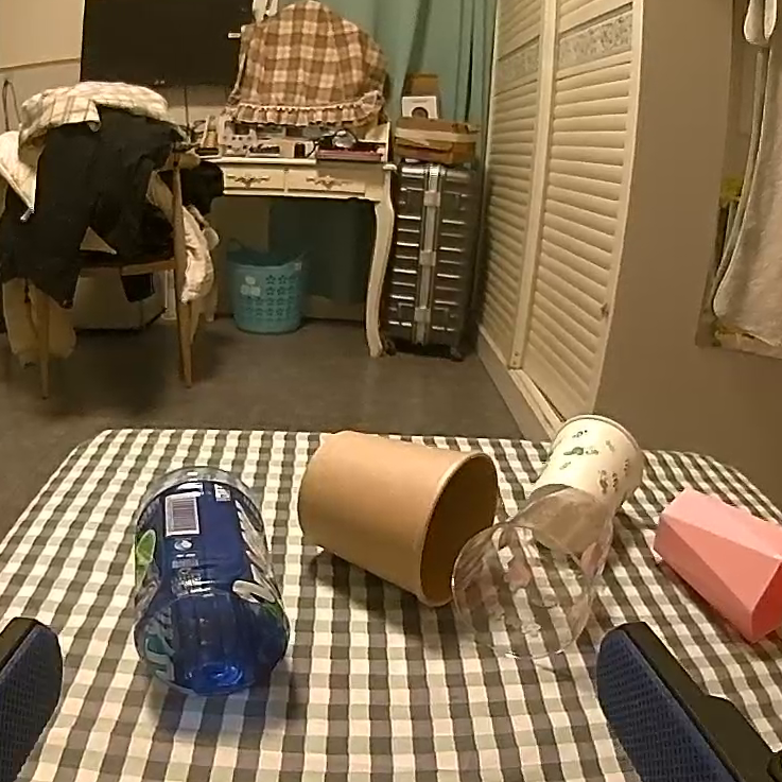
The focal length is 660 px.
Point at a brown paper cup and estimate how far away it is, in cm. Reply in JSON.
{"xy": [391, 506], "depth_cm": 33.0}
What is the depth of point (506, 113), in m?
2.126
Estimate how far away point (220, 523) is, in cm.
30.6
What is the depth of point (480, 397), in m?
2.103
